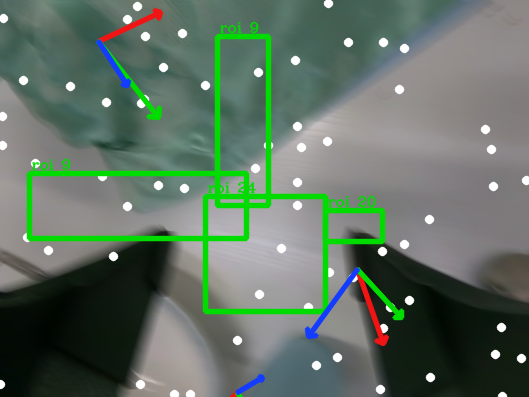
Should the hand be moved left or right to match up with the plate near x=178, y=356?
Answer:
Left.
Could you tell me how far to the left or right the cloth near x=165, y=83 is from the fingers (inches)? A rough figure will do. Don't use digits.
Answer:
Three inches to the left.
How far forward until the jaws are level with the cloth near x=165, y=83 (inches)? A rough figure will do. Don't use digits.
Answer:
Six inches.
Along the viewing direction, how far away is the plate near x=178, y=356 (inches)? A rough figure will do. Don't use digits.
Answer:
Fourteen inches.
